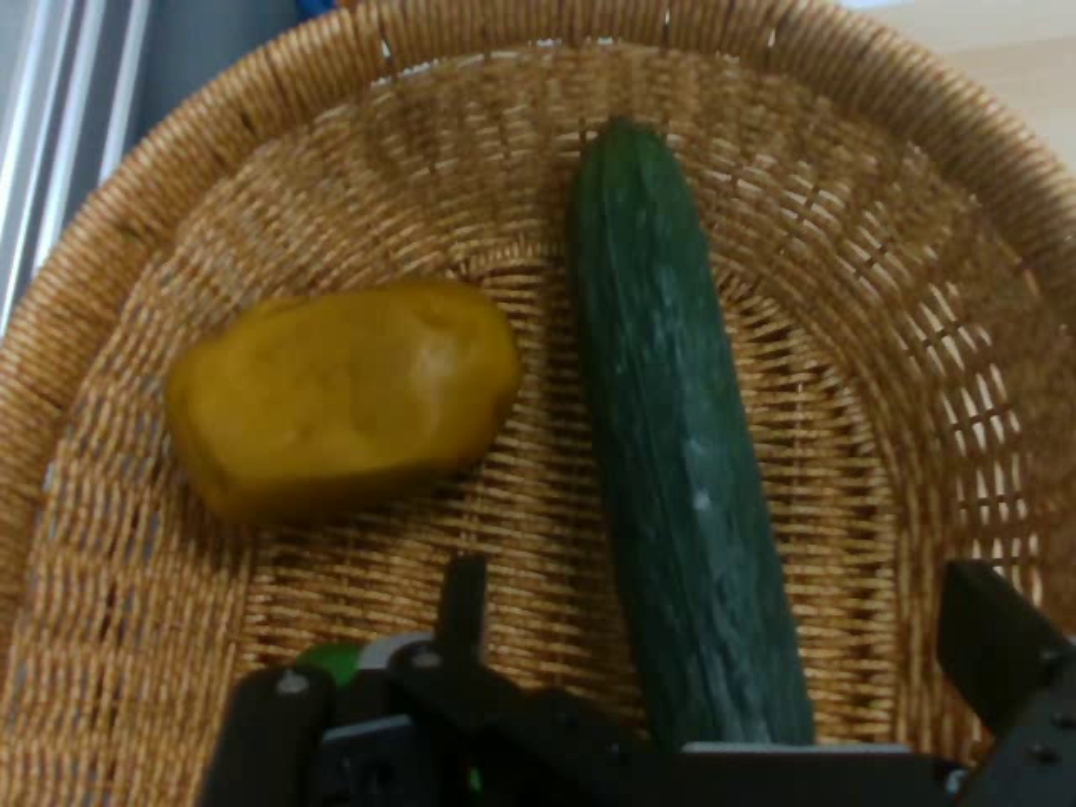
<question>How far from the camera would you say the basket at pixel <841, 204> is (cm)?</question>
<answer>25.6</answer>
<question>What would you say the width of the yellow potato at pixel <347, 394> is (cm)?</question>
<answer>5.4</answer>
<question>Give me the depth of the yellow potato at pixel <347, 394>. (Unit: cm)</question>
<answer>24.6</answer>
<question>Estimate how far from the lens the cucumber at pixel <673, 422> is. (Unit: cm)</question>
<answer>23.3</answer>
